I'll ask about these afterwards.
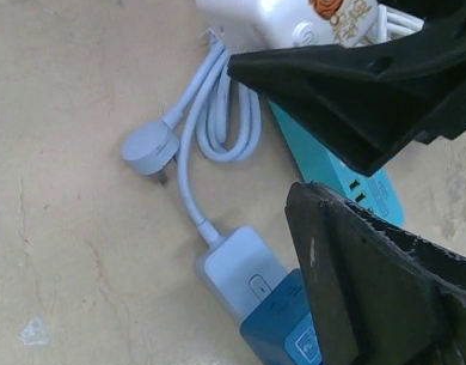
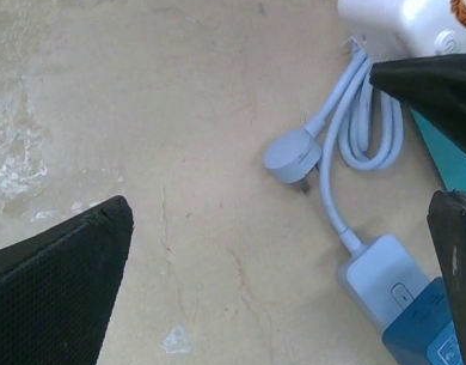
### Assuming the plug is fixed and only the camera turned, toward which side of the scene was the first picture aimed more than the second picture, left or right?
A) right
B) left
A) right

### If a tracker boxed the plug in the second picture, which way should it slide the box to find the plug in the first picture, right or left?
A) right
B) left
B) left

